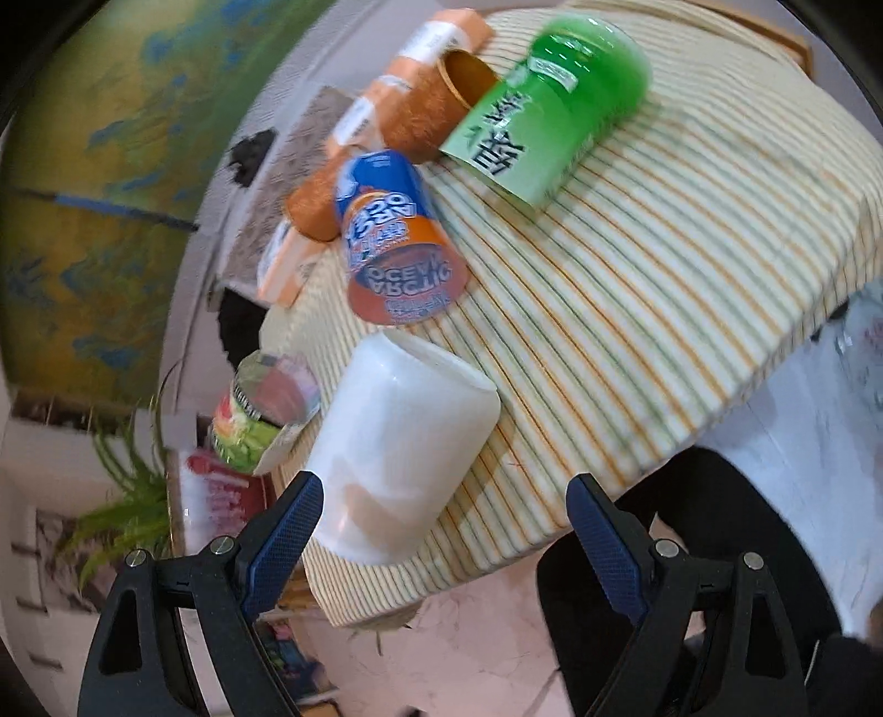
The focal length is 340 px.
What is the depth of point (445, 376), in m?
0.14
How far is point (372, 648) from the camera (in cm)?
127.9
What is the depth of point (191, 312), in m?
1.55
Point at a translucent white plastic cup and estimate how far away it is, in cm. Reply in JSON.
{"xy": [412, 414], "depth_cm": 13.1}
